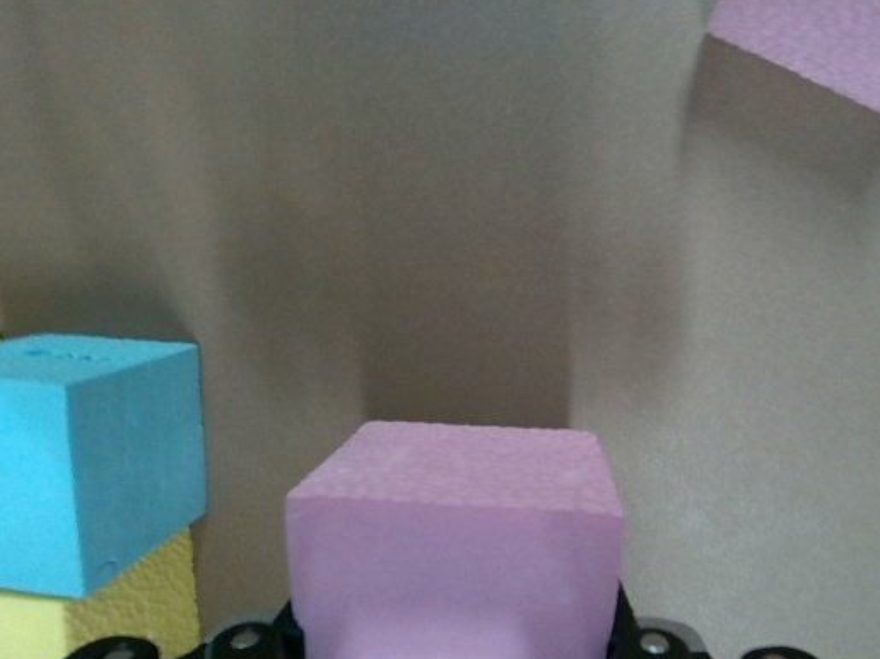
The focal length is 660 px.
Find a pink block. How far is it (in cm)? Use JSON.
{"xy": [455, 550], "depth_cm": 11.2}
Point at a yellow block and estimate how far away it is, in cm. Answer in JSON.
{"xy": [14, 634], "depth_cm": 18.2}
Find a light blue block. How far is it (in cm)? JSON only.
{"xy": [82, 446], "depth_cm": 17.5}
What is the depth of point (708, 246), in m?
0.197
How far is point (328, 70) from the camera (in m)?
0.201
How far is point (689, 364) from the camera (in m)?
0.203
